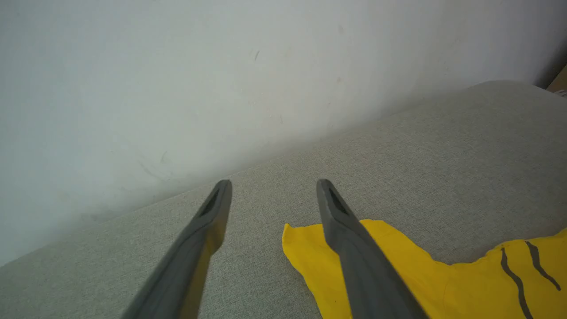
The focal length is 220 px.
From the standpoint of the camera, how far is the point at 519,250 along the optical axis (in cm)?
20.7

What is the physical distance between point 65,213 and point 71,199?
42 millimetres

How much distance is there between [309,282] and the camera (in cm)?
21.5

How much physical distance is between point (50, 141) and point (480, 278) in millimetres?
562

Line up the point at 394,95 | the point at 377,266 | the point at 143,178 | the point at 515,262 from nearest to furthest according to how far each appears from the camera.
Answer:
1. the point at 377,266
2. the point at 515,262
3. the point at 143,178
4. the point at 394,95

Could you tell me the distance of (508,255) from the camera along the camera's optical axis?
0.205 m

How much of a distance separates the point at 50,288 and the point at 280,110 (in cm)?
39.8

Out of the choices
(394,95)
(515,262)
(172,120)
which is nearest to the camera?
(515,262)

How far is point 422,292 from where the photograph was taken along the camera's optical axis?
192mm

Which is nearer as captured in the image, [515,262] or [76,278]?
[515,262]

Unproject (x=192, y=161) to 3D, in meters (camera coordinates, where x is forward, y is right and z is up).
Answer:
(0.422, -0.172, -0.013)

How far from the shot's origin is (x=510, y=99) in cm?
43.8

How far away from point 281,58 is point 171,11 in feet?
0.516

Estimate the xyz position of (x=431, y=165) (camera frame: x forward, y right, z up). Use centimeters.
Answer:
(31.6, 21.6, -1.6)

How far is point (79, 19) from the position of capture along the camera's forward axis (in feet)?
0.772

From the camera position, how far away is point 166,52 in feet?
0.945

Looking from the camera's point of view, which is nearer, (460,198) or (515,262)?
(515,262)

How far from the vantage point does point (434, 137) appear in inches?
14.38

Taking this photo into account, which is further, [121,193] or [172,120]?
[121,193]

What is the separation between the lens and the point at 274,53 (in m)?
0.332

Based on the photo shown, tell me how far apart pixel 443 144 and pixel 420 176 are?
0.096 meters

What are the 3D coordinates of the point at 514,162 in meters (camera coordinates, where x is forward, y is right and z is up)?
(0.306, 0.340, -0.012)

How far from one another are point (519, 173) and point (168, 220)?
19.26 inches
